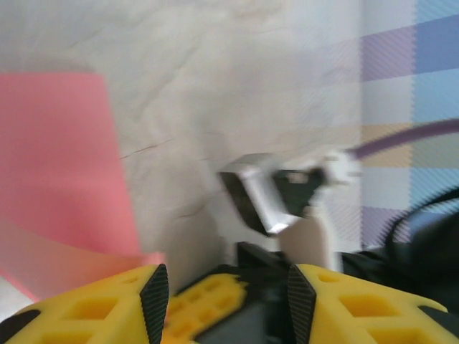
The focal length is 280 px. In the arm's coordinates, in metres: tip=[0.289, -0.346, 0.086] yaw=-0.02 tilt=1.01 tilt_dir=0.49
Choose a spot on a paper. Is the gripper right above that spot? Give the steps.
Paper: at (64, 197)
Where the gripper would land: (108, 245)
Offset right in the image ≈ -0.020 m
Offset up in the image ≈ 0.026 m
Image right, in the arm's axes = (cos(yaw), sin(yaw)) = (cos(-0.02), sin(-0.02)) = (1.000, -0.020)
Image up, in the arm's axes = (-sin(yaw), cos(yaw)) = (0.020, 1.000)
Move = offset right × image right + offset up × image up = -0.020 × (1.000, -0.020) + 0.026 × (0.020, 1.000) = (-0.019, 0.026) m
Target = tip + move = (0.289, -0.346) + (-0.019, 0.026) = (0.270, -0.320) m
Length of the move = √((-0.019)² + 0.026²) = 0.032 m
Lined up (within 0.02 m)? 0.032 ≥ 0.02, so no
